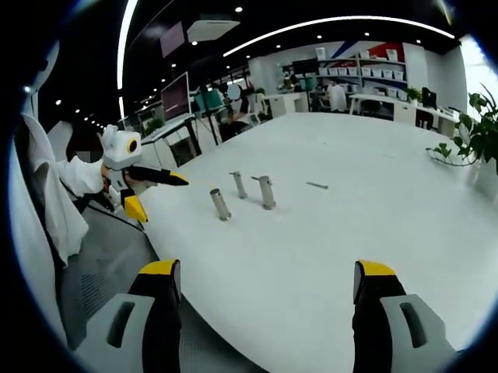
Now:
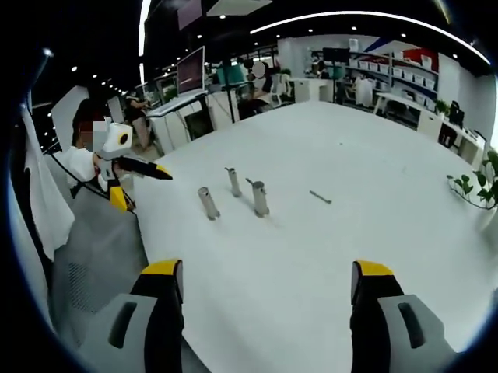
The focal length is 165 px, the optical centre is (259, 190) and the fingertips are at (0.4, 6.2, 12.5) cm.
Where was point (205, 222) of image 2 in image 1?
[218, 222]
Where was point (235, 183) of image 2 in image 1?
[240, 186]
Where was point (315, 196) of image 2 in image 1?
[313, 185]
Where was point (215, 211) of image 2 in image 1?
[226, 212]
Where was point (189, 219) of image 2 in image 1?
[202, 222]
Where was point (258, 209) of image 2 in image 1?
[266, 202]
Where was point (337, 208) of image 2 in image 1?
[333, 193]
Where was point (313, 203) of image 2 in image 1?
[312, 191]
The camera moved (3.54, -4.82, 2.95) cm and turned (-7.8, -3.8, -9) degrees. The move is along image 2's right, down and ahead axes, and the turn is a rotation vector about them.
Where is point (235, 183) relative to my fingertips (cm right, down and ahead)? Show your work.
Match in image 1: (240, 186)
Lens distortion: small
With the camera's turn undone = (240, 186) rotated by (7.8, 3.8, 9) degrees = (253, 161)
Shift in y = 161 - 183 = -22 px
Pixels from centre = 161 - 190 = -29 px
Depth = (focal length * move down - pixels from centre * move ahead) / shift = (165 * (-4.82) - (-29) * 2.95) / (-22) = (-795.3 - (-85.55)) / (-22) = -709.75 / (-22) = 32.3 cm
Right of the camera = (x - centre x) * depth / focal length = (235 - 259) * 32.3 / 165 = -4.7 cm
Down from the camera = (y - centre y) * depth / focal length = (183 - 190) * 32.3 / 165 = -1.4 cm
Offset = (right, down, depth) - fingertips = (-4.7, -1.4, 32.3) - (0.4, 6.2, 12.5) = (-5.1, -7.6, 19.8) cm
Between the fingers? no
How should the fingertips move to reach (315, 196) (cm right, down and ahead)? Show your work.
Match in image 1: (313, 185)
Lens distortion: small
With the camera's turn undone = (313, 185) rotated by (7.8, 3.8, 9) degrees = (328, 172)
Shift in y = 172 - 196 = -24 px
Pixels from centre = 172 - 190 = -18 px
Depth = (focal length * move down - pixels from centre * move ahead) / shift = (165 * (-4.82) - (-18) * 2.95) / (-24) = (-795.3 - (-53.1)) / (-24) = -742.2 / (-24) = 30.9 cm
Right of the camera: about 11.1 cm
Down from the camera: about 1.2 cm
Offset = (right, down, depth) - fingertips = (11.1, 1.2, 30.9) - (0.4, 6.2, 12.5) = (10.7, -5.0, 18.4) cm
Between the fingers? no
